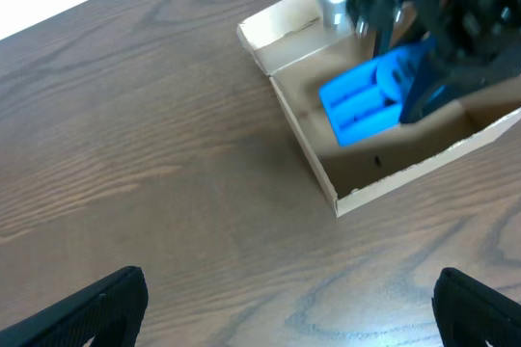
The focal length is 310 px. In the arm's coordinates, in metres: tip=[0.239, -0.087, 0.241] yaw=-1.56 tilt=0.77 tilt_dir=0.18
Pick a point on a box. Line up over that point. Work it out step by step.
Box: pixel (302, 53)
Spot straight below the gripper: (322, 275)
Offset right in the picture ~ -0.020 m
Offset up in the picture ~ 0.280 m
Picture right, in the arm's axes = (cos(yaw), sin(yaw)) = (cos(-1.56), sin(-1.56)) = (0.011, -1.000)
Picture up, in the arm's axes = (-sin(yaw), cos(yaw)) = (1.000, 0.011)
Move = offset right * picture right + offset up * picture up = -0.020 * (0.011, -1.000) + 0.280 * (1.000, 0.011) = (0.280, 0.023) m
Goal = tip + move = (0.239, -0.087) + (0.280, 0.023) = (0.519, -0.064) m
Distance to move = sqrt(0.280**2 + 0.023**2) = 0.281 m
Lined up before moving (within 0.02 m)? 0.281 >= 0.02, so no
